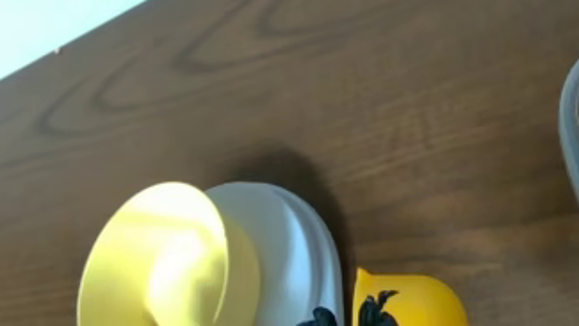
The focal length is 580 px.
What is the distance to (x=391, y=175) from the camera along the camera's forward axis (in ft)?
1.21

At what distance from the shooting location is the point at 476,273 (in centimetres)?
31.4

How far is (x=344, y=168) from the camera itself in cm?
39.1

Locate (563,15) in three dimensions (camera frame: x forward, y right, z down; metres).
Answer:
(0.343, 0.169, -0.091)

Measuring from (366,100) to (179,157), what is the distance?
0.17 m

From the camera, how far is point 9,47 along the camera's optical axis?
2.193ft

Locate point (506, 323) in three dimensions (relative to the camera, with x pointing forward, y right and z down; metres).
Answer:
(0.296, 0.114, 0.084)

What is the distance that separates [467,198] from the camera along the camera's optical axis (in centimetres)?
33.3

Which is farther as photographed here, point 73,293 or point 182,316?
point 73,293

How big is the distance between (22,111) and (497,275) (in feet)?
1.82

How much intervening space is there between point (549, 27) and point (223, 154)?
253mm

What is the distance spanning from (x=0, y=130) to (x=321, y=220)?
0.47 m

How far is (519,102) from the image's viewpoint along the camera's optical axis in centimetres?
33.7

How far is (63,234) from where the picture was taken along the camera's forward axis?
537 mm

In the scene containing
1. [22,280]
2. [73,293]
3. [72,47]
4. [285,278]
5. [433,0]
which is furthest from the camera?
[72,47]

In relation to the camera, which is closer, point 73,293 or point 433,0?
point 433,0

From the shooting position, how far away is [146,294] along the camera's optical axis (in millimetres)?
390

